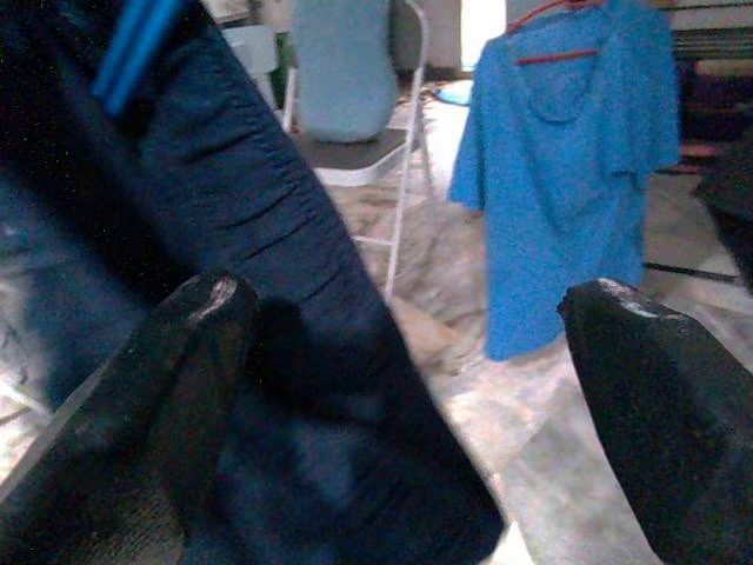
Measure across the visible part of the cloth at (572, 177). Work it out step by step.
True span ~ 44.3 cm
Opposite edges: (456, 201), (675, 157)
Span in the image = sqrt((675 - 456)**2 + (201 - 157)**2) = 223 px
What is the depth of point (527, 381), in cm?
102.3
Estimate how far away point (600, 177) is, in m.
0.89
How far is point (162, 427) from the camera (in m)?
0.06
